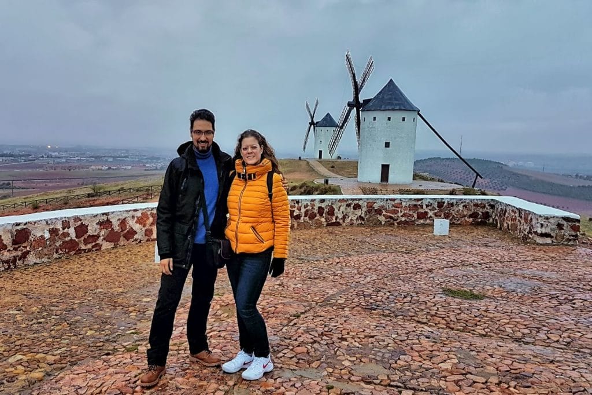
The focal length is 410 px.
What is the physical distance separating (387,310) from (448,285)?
1.13 m

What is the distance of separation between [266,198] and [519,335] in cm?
228

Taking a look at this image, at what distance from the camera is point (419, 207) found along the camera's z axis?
8.22 meters

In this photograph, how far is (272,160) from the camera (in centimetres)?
258

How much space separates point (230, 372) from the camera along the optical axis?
2.56m

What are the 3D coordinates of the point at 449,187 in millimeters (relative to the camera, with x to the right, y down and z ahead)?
(7870, -489, 20859)

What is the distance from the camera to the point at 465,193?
18.3 metres

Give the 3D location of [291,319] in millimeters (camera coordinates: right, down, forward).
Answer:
(-41, 1028, 3422)

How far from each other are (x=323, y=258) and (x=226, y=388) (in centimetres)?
345

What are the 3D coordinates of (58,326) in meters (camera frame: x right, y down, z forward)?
(-1.93, 1.05, 3.32)

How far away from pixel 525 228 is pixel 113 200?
20676 millimetres

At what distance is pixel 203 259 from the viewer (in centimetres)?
255

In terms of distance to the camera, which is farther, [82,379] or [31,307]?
[31,307]

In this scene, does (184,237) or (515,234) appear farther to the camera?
(515,234)

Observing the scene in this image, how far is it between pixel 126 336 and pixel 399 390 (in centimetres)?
212

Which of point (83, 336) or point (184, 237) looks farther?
point (83, 336)

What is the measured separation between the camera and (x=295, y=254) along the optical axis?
5895 mm

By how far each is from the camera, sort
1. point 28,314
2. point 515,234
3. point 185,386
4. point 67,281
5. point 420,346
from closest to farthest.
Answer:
1. point 185,386
2. point 420,346
3. point 28,314
4. point 67,281
5. point 515,234

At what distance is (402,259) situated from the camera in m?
5.67

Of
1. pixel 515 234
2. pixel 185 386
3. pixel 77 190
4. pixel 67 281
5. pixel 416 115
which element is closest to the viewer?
pixel 185 386

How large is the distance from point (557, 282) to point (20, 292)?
5667mm

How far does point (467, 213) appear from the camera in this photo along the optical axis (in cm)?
827

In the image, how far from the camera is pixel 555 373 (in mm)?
2477
